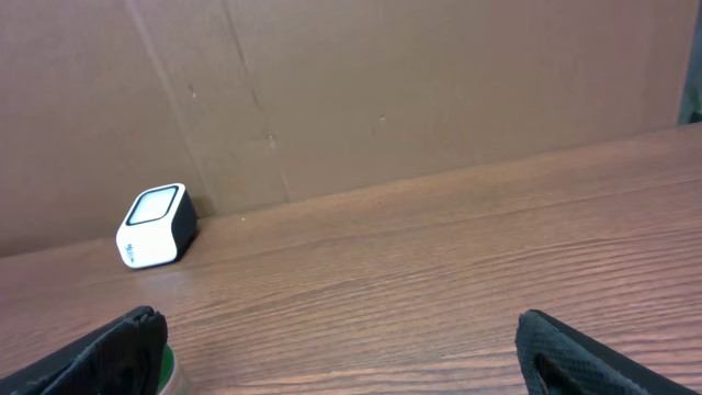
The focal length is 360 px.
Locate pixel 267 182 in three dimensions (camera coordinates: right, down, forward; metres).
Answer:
(-0.148, -0.024, 0.652)

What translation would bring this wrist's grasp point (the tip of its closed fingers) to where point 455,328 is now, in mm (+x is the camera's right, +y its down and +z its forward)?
(97, 84, 224)

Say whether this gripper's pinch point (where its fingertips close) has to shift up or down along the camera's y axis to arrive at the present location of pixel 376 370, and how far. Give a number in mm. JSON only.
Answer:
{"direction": "down", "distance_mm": 112}

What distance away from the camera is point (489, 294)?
0.347 m

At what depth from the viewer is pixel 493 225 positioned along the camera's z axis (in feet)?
1.473

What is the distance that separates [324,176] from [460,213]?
0.837 feet

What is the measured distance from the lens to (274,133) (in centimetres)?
61.1

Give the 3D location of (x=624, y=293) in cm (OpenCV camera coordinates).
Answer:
(24.4, 8.6, 31.1)

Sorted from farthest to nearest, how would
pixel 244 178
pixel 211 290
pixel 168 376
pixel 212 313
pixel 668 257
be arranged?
pixel 244 178 → pixel 211 290 → pixel 212 313 → pixel 668 257 → pixel 168 376

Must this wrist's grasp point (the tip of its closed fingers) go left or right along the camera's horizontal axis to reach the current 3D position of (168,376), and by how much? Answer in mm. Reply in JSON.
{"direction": "left", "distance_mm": 131}

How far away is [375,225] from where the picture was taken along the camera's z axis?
51.5 centimetres

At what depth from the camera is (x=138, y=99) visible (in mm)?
593

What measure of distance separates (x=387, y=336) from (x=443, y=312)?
5.9cm

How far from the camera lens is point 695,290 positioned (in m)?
0.298

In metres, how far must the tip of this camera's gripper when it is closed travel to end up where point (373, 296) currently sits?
0.296

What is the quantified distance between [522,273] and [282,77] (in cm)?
44.4

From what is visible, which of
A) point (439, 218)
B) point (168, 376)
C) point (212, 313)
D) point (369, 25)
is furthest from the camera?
point (369, 25)

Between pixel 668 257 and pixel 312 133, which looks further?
pixel 312 133

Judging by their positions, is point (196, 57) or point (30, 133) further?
point (30, 133)

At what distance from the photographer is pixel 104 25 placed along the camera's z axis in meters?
0.543

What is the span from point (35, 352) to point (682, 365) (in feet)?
2.087

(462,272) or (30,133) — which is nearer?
(462,272)

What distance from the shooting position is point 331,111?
59.2 cm

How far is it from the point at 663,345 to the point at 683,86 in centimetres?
50.8

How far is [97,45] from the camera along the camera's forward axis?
557 mm

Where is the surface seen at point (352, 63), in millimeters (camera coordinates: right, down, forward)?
(8, -209, 558)

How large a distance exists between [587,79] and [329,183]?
1.484ft
